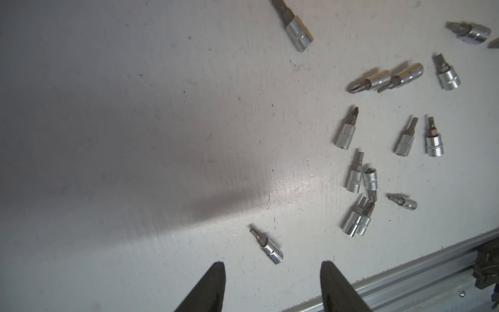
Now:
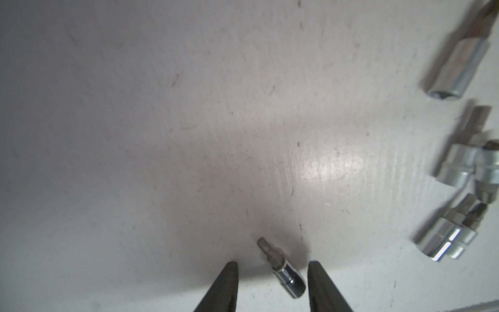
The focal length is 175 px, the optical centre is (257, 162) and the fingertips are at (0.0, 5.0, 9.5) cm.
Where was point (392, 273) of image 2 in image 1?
[331, 250]
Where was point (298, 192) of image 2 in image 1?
[272, 197]
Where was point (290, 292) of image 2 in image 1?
[273, 260]
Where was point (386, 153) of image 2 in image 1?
[319, 175]
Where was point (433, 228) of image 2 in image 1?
[349, 217]
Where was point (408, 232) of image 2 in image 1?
[337, 221]
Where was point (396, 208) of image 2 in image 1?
[328, 206]
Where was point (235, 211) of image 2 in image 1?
[236, 210]
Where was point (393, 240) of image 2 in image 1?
[329, 226]
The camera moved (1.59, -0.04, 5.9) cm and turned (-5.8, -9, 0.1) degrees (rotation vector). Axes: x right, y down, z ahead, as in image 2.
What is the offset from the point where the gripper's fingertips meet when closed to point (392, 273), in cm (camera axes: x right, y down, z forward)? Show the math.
Same point in image 1: (331, 250)
Lens distortion: small
Corrected for the turn = (331, 250) rotated by (5.8, 9, -0.1) degrees = (362, 235)
Parallax in y = 235 − 273 = -38 px
Pixels from centre = 235 − 162 = 73 px
Depth = (focal length × move down − pixels from centre × move ahead) / parallax = (175 × (-0.04) − 73 × 5.9) / (-38) = (-7 − 430.7) / (-38) = -437.7 / (-38) = 11.5 cm
Right of the camera ≈ 8.8 cm
Down from the camera ≈ 6.9 cm
From the fingertips = (right, down, depth) − fingertips = (8.8, 6.9, 11.5) − (0.0, 5.0, 9.5) = (8.8, 1.9, 2.0) cm
If I closed now, would that point be between the fingertips? no
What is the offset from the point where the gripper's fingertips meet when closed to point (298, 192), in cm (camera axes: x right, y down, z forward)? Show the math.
Same point in image 1: (272, 197)
Lens distortion: small, but non-square pixels can throw off triangulation
Estimated depth ≈ 8.4 cm
Right of the camera = (x − centre x) × depth / focal length = (298 − 257) × 8.4 / 175 = 2.0 cm
Down from the camera = (y − centre y) × depth / focal length = (192 − 162) × 8.4 / 175 = 1.4 cm
From the fingertips = (right, down, depth) − fingertips = (2.0, 1.4, 8.4) − (0.0, 5.0, 9.5) = (2.0, -3.6, -1.1) cm
If I closed now, would that point be between the fingertips? no
